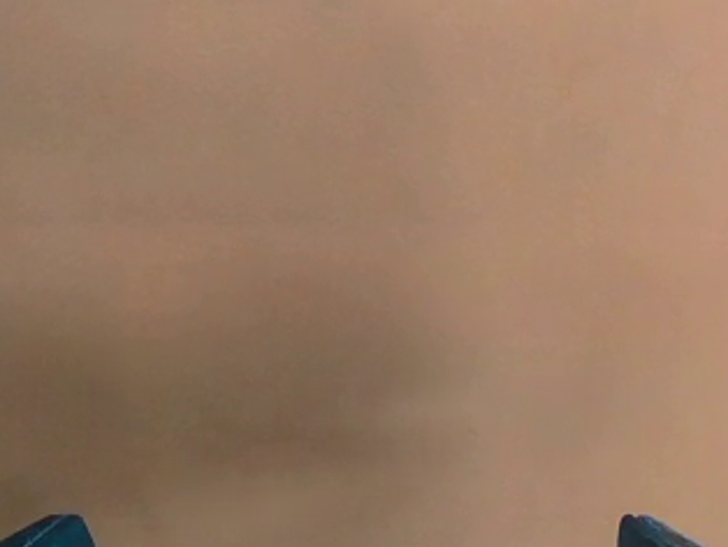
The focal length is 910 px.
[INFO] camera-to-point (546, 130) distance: 19 centimeters.
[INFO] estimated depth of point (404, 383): 19 centimeters.
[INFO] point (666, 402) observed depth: 21 centimeters.
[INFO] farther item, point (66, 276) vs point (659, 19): Point (659, 19).
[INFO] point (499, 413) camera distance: 19 centimeters.
